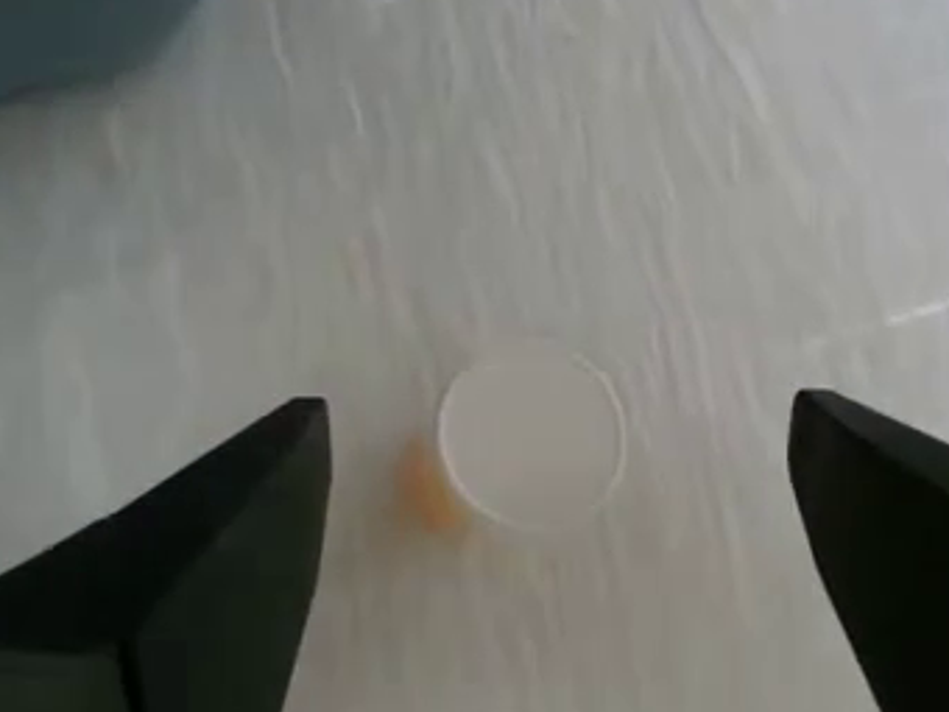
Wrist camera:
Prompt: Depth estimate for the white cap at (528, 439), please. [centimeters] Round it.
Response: Around 12 centimeters.

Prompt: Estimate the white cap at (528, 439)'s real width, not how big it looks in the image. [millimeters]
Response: Around 25 millimeters.

